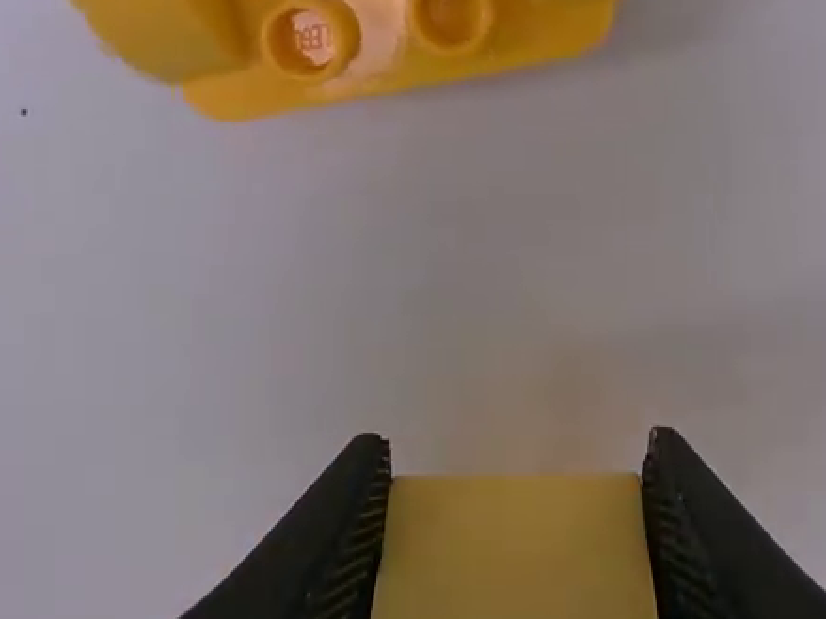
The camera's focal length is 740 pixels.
> From where this photo was taken, how far away is the yellow block @ [516, 563]? (in cm) Tell me briefly.
8.2 centimeters from the camera.
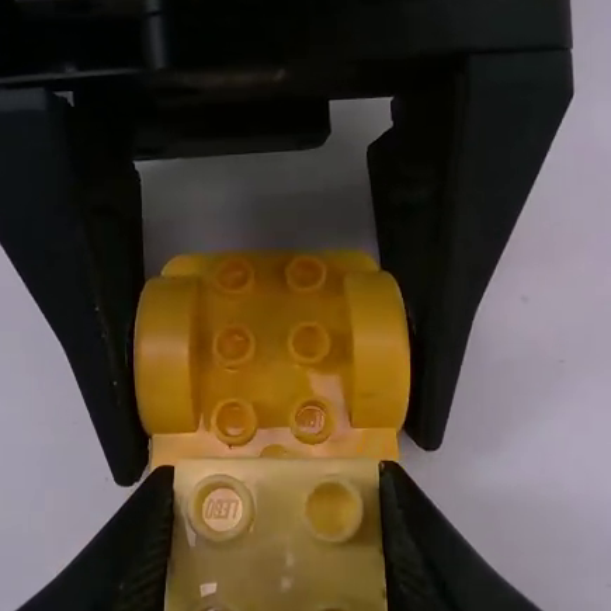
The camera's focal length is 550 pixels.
> From where this photo was taken, how far away is the orange-yellow chassis @ [273, 330]? (in cm) Tell me briefly.
10.9 centimeters from the camera.
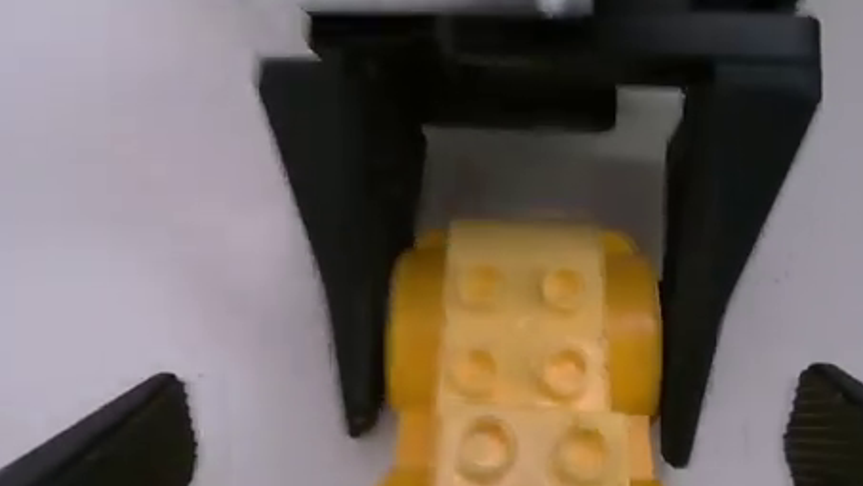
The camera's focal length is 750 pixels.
> From where this photo was taken, how far away is the yellow taxi @ [530, 315]? (in cm) Tell me briefly.
13.9 centimeters from the camera.
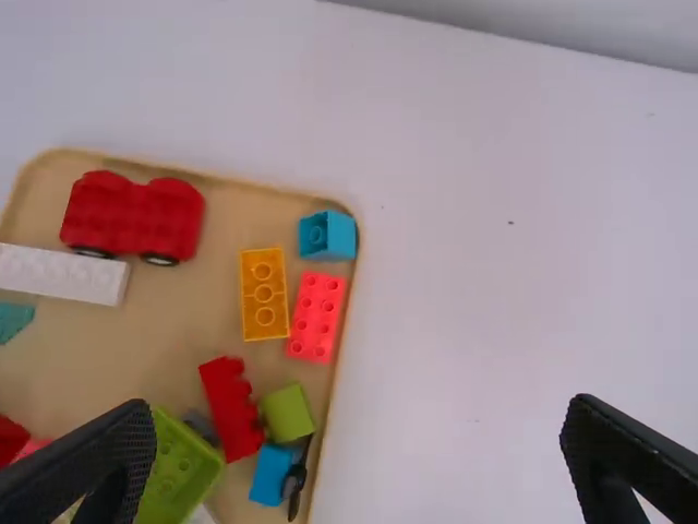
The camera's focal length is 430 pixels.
> From where this photo was taken, how far away is the blue brick @ [327, 237]? (in cm) Tell me briefly.
30.5 centimeters from the camera.
